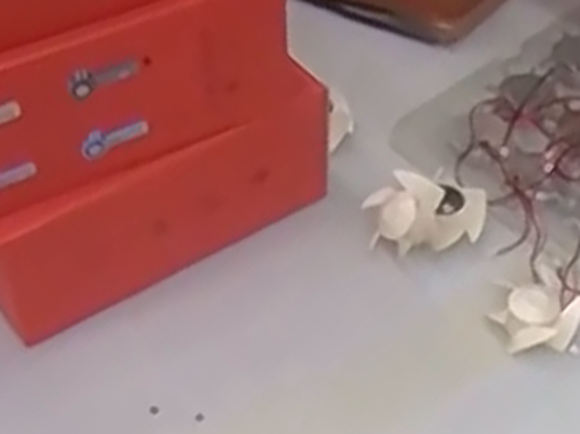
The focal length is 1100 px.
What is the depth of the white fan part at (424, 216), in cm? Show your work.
Edges: (363, 210), (486, 210)
Actual size ≈ 6.3 cm
Apparent size = 486 - 363 = 123 px
Distance from the camera = focal length · actual size / apparent size = 1100 · 6.3 / 123 = 56.3 cm
